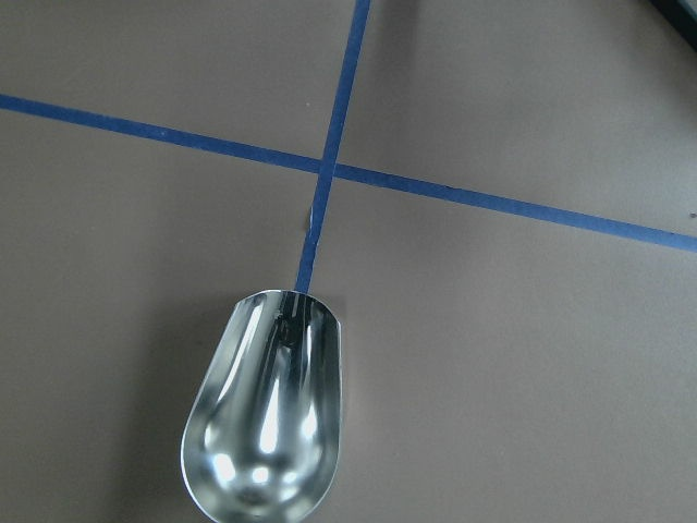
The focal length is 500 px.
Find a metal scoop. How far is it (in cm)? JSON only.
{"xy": [259, 441], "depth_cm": 32.3}
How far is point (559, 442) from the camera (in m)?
0.35
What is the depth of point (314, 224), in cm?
35.3
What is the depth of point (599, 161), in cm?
35.4
